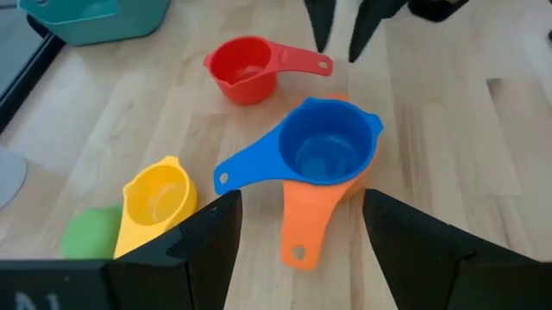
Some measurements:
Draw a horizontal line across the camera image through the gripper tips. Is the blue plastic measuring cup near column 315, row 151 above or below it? In the camera image, the blue plastic measuring cup near column 315, row 151 is above the gripper tips.
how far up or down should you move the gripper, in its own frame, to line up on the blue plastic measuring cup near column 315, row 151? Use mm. The gripper should go 30 mm down.
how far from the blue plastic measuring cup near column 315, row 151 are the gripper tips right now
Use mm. My estimate: 163 mm.
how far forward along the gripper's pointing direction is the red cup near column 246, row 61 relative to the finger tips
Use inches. About 10.4 in, forward only.
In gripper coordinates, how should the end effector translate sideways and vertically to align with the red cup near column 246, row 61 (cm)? Move the gripper 5.0 cm to the left and 5.0 cm up.
